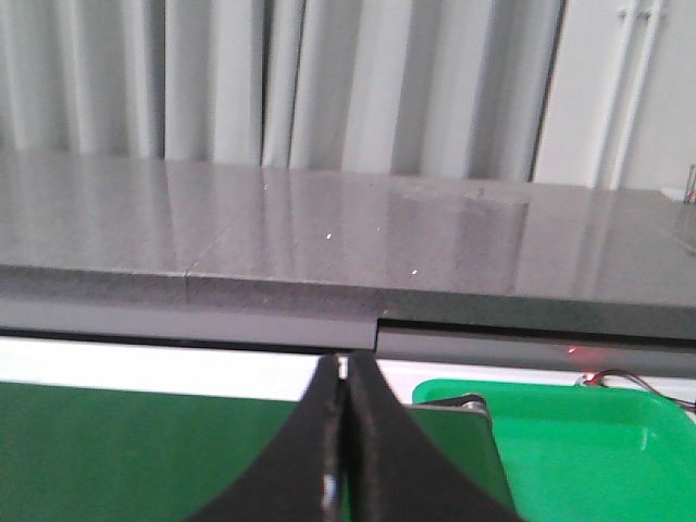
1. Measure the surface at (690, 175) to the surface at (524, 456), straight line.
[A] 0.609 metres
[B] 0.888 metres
[B] 0.888 metres
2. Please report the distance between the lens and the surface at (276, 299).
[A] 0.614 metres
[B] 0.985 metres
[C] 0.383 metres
[A] 0.614 metres
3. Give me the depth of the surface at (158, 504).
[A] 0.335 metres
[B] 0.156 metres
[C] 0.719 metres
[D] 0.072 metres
[A] 0.335 metres
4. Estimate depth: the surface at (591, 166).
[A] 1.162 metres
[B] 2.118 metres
[A] 1.162 metres
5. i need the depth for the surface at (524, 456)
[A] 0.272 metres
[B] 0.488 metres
[B] 0.488 metres
